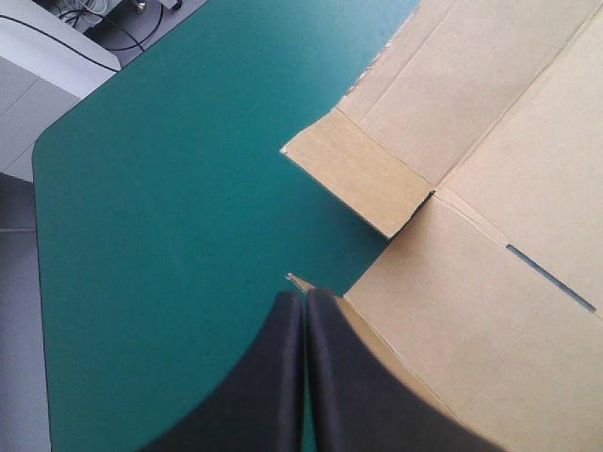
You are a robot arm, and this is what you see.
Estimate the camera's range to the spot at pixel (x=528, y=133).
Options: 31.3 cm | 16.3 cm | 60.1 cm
31.3 cm
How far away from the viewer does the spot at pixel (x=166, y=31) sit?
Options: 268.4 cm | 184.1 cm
184.1 cm
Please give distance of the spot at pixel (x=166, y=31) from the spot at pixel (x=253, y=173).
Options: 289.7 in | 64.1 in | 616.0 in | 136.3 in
64.1 in
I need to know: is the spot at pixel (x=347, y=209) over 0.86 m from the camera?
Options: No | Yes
No
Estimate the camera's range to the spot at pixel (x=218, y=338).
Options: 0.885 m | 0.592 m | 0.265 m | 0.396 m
0.396 m
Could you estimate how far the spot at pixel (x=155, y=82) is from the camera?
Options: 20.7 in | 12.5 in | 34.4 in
20.7 in
